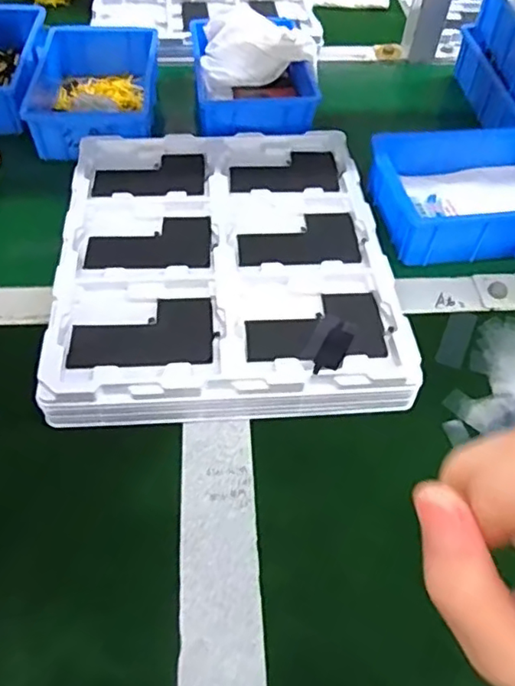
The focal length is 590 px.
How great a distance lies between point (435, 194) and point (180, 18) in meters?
0.467

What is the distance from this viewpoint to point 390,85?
30.64 inches

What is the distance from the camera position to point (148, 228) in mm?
518

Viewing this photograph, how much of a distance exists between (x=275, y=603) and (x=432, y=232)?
0.333 meters

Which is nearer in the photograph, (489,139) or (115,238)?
(115,238)

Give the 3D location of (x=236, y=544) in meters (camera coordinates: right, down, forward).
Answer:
(-0.014, 0.131, 0.392)

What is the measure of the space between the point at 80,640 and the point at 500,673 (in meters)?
0.279

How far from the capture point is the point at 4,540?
15.13 inches

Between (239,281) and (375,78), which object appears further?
(375,78)

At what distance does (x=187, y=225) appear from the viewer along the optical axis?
522 millimetres

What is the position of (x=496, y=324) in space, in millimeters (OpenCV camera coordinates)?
(206, -17, 512)

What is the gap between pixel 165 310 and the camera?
463mm

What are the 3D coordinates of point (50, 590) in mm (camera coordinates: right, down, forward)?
(-128, 152, 368)

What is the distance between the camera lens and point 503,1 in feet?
2.139

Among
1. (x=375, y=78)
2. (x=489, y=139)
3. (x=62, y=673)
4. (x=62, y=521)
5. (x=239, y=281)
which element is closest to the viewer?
(x=62, y=673)

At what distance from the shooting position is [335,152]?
1.954 ft

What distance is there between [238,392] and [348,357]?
8.6cm

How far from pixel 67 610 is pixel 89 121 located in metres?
0.461

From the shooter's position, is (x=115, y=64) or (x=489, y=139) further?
(x=115, y=64)

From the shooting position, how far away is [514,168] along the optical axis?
61.9 cm

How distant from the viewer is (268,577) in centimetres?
38.1

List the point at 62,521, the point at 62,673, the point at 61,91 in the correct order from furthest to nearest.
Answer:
the point at 61,91, the point at 62,521, the point at 62,673

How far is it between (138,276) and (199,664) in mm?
282
